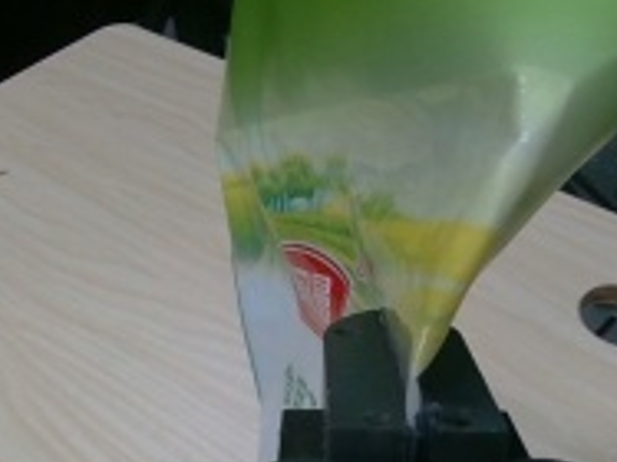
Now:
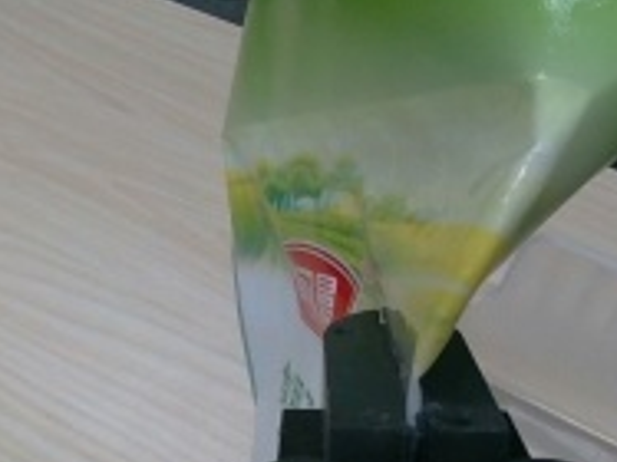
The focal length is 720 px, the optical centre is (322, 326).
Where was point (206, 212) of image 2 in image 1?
hidden
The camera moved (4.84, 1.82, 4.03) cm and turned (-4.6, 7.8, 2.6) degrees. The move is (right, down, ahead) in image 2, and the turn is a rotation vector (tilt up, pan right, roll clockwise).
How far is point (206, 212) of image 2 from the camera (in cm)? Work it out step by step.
Same point in image 1: hidden, so can't triangulate
Depth by eye: about 40.2 cm
